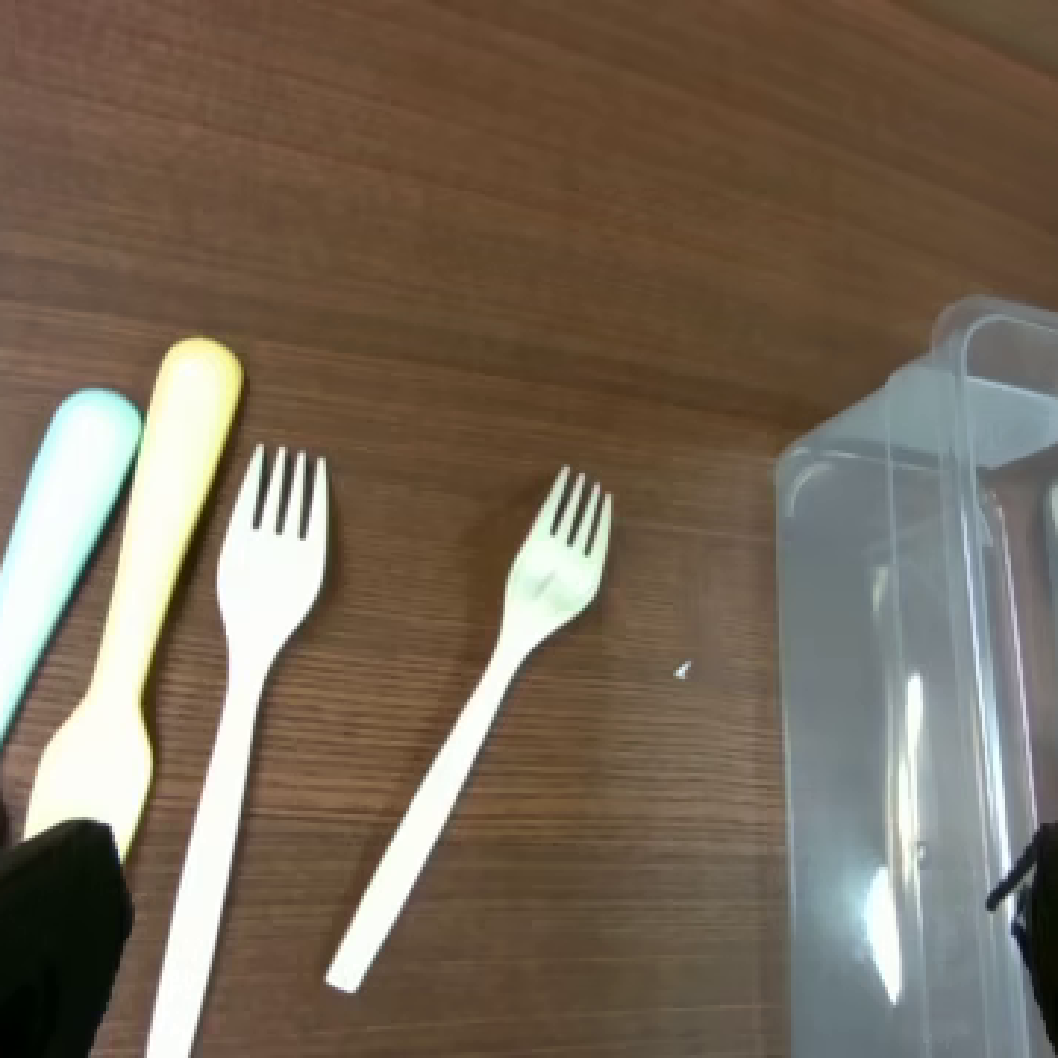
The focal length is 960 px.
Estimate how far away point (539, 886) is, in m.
0.278
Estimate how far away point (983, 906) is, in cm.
22.7
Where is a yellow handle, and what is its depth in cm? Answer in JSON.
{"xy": [198, 383], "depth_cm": 26.5}
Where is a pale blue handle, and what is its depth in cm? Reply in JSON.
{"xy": [92, 439], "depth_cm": 25.1}
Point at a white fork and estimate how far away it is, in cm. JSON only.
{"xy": [556, 574], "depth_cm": 28.9}
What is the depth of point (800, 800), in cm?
32.0
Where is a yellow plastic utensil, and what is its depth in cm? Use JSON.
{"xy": [98, 759], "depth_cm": 23.4}
